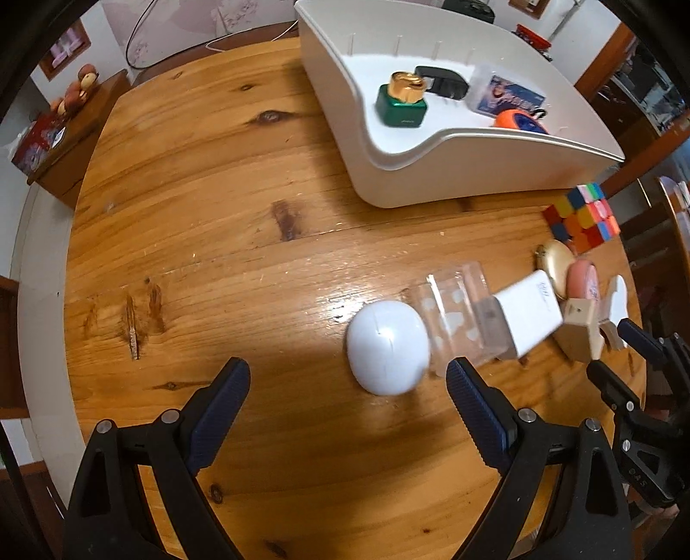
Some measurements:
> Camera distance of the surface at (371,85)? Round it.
21 centimetres.
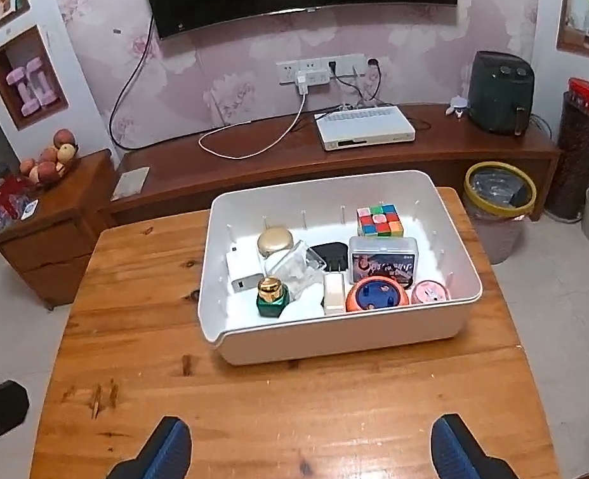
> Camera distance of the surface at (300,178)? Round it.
132 centimetres.
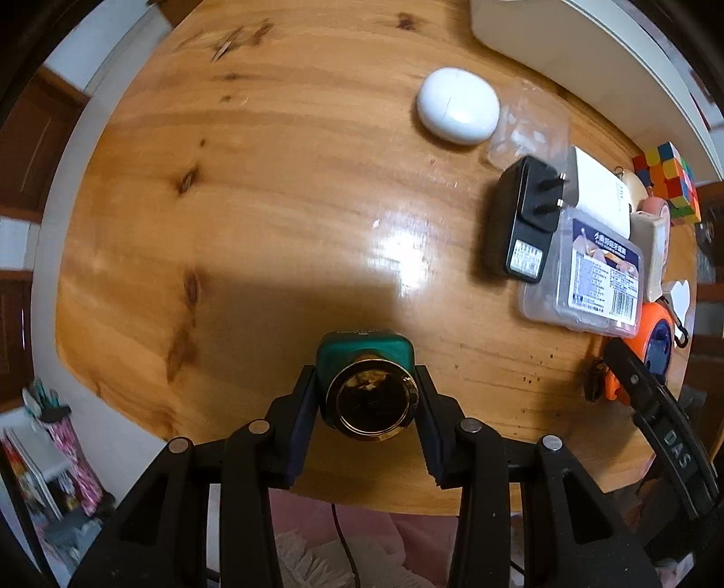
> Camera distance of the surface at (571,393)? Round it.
13 centimetres.
